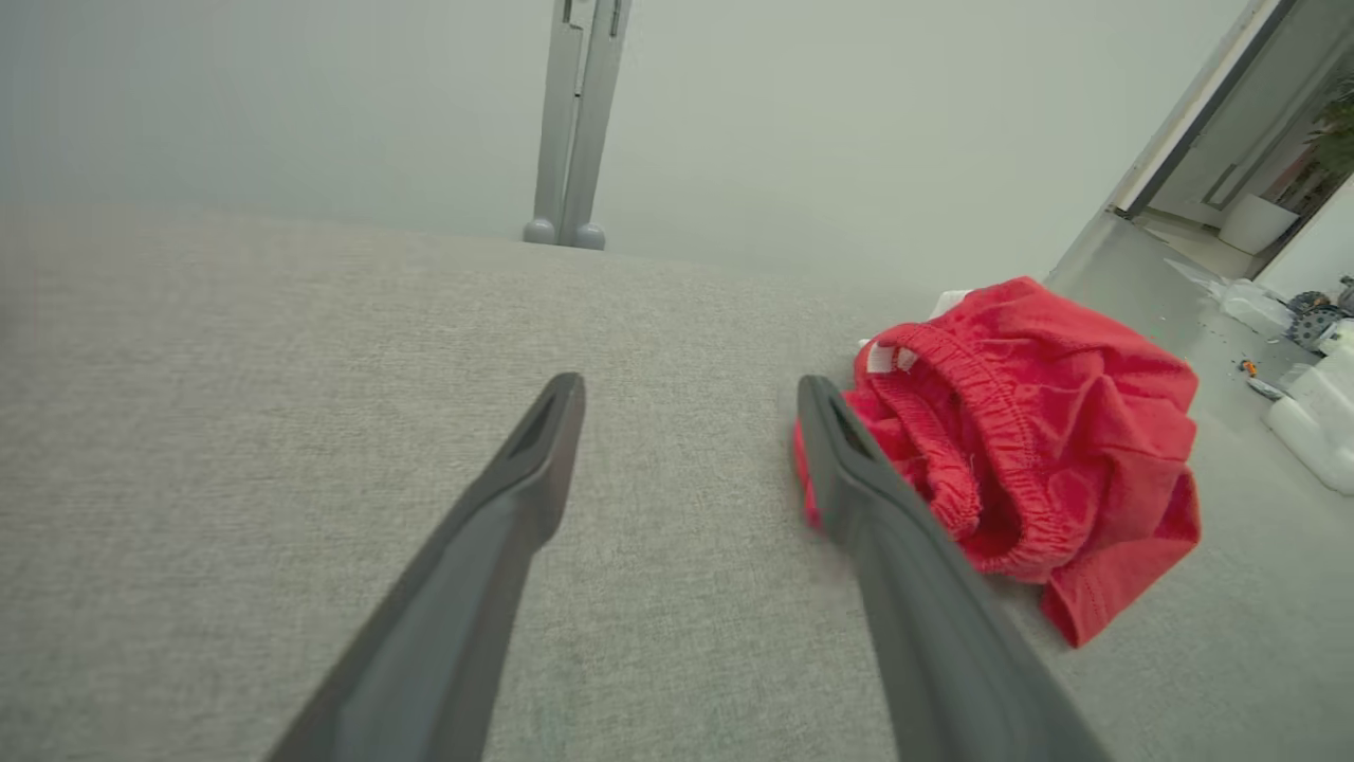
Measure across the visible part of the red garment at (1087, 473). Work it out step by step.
True size ≈ 14.0 cm
Endpoints: (944, 314), (1170, 566)
Size in the image = √((1170 − 944)² + (566 − 314)²) = 338 px
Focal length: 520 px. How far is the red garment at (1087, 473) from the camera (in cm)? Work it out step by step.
Distance = focal length × true size ÷ size in the image = 520 × 14.0 ÷ 338 = 21.5 cm
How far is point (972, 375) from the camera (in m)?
0.21
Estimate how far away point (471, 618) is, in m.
0.06
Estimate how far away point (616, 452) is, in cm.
22.8
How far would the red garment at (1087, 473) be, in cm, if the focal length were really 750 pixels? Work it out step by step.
Distance = focal length × true size ÷ size in the image = 750 × 14.0 ÷ 338 = 31.1 cm
